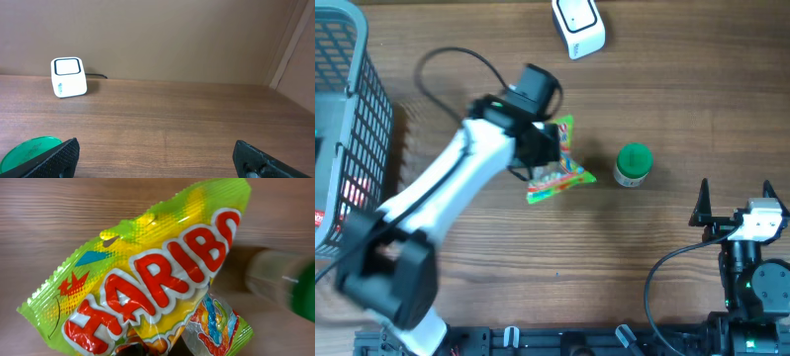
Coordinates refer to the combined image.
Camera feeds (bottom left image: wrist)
[request] Is the camera closer to pixel (67, 241) than to pixel (280, 310)?
[reply] yes
[request] Depth reading at pixel (26, 259)? Report lengths in centimetres.
[reply] 17.0
[request] Please report the distance between the lens and pixel (287, 249). Report lengths in centimetres.
[reply] 23.9
[request] How far is pixel (46, 248) from where the picture was taken? Report lengths in centimetres.
[reply] 17.1
[request] Give me the direct distance from pixel (287, 249) to pixel (26, 259). Report lengths in centimetres.
[reply] 34.3
[request] Estimate depth: pixel (12, 238). Report lengths in centimetres.
[reply] 16.3
[request] What's the range from the camera to pixel (136, 191)? Report lengths in centimetres.
[reply] 17.7
